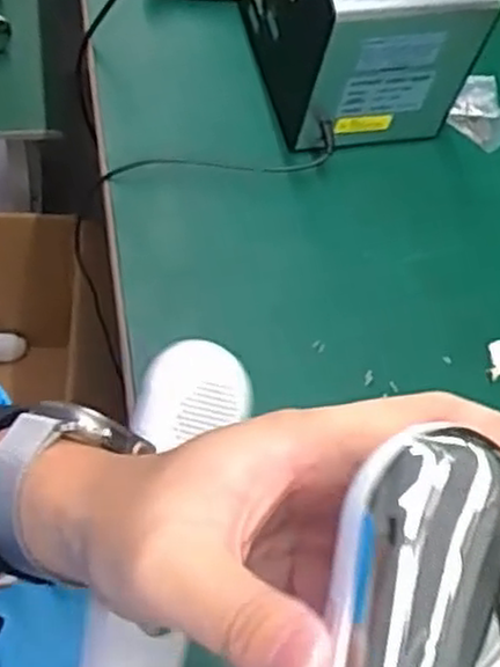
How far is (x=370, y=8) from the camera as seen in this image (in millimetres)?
550

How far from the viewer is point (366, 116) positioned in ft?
2.10

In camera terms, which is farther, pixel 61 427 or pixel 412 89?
pixel 412 89

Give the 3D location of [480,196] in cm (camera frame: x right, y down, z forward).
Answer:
(18.6, -11.2, 68.2)

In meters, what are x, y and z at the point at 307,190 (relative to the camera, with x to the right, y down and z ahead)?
(0.045, -0.113, 0.648)

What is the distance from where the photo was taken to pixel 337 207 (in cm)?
65.3

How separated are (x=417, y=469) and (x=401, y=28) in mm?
437

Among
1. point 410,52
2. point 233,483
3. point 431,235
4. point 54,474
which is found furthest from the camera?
point 431,235

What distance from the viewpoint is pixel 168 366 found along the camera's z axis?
1.296 ft

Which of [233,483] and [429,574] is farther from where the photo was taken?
[233,483]

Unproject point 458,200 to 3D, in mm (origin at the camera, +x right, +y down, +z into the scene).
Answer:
(167, -108, 676)

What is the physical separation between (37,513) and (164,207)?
38.7cm

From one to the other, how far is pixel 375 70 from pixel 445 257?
0.15m

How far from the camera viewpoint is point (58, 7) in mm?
1199

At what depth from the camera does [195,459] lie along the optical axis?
0.819 ft

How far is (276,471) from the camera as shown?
24.5cm

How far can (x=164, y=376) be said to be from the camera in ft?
1.29

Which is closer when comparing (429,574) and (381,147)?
(429,574)

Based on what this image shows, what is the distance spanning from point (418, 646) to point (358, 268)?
17.96 inches

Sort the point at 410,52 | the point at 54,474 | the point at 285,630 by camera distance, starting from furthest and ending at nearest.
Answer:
the point at 410,52
the point at 54,474
the point at 285,630

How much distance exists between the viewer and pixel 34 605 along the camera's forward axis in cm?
64.7

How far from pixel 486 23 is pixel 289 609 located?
0.50m

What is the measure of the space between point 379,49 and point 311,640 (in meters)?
0.47
